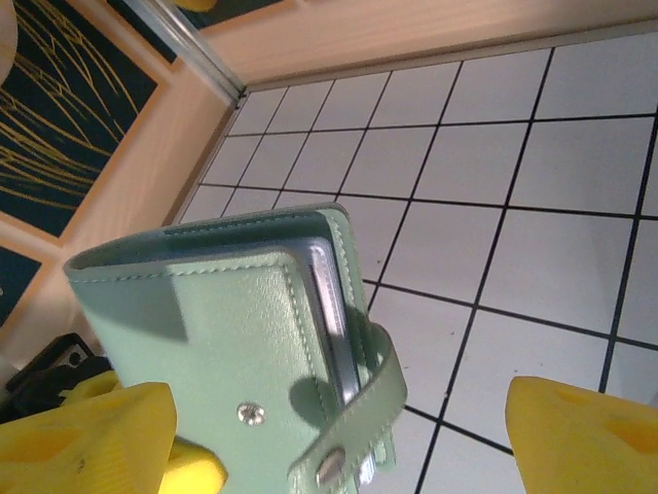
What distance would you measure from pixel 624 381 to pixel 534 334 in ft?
0.207

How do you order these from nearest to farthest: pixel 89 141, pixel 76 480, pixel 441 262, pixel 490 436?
1. pixel 76 480
2. pixel 490 436
3. pixel 441 262
4. pixel 89 141

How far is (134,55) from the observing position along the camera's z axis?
26.26 inches

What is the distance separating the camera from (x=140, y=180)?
70.4 centimetres

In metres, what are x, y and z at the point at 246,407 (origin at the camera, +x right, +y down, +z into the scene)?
(-0.023, 0.044, 0.115)

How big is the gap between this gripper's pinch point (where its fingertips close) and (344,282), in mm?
31

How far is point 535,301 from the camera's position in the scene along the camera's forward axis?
327 millimetres

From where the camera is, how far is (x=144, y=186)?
0.712 meters

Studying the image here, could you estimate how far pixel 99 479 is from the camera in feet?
0.218

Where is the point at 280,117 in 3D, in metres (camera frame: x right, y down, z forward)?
(-0.078, -0.213, 0.649)

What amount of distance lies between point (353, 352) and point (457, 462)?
0.245 m

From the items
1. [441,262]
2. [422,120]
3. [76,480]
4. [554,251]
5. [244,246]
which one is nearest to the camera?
[76,480]

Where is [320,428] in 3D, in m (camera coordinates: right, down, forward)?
(-0.002, 0.050, 0.113)

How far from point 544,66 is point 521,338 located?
0.293 m

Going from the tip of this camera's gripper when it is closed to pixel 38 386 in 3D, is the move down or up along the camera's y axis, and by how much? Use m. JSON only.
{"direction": "down", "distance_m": 0.018}

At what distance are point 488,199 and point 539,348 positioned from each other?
0.487 ft

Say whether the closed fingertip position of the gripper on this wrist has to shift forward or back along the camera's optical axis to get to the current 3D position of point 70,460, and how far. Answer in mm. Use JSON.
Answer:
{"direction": "back", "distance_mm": 32}

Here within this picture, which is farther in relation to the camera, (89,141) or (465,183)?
(89,141)

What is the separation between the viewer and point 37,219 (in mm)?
597

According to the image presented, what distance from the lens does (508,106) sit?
1.396 feet

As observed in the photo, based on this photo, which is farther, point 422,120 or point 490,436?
point 422,120

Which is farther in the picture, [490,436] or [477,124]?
[477,124]

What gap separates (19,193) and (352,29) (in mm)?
528

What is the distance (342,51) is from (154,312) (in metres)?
0.597

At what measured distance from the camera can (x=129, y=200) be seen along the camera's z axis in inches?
27.29

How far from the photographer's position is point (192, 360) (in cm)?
11.0

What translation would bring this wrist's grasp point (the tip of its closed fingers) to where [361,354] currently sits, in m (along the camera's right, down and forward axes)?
(0.008, -0.004, 0.026)
